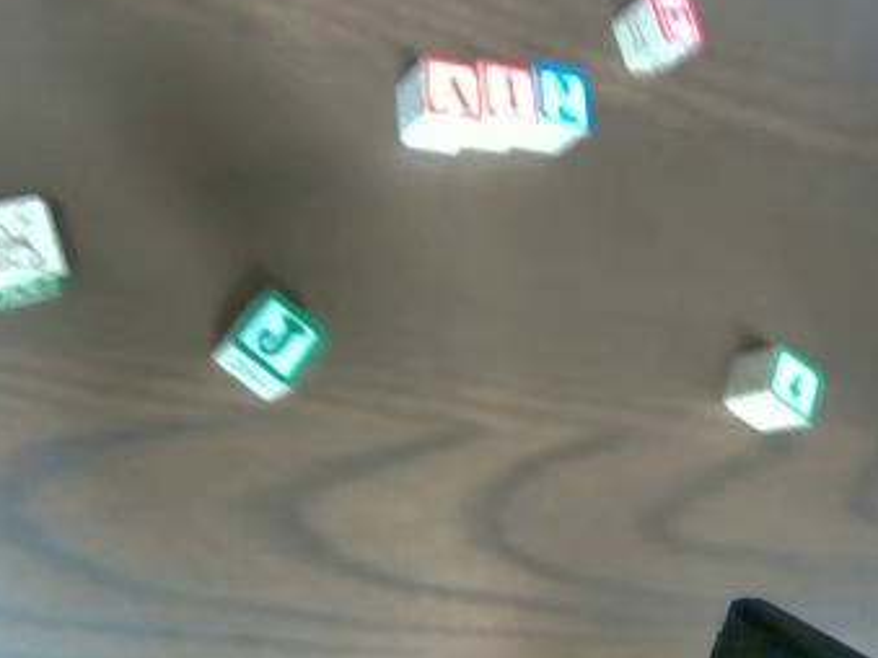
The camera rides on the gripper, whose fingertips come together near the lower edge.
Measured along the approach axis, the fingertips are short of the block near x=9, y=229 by 220 millimeters.
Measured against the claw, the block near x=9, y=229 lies left.
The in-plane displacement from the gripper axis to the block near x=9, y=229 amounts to 111 millimeters left and 24 millimeters down.
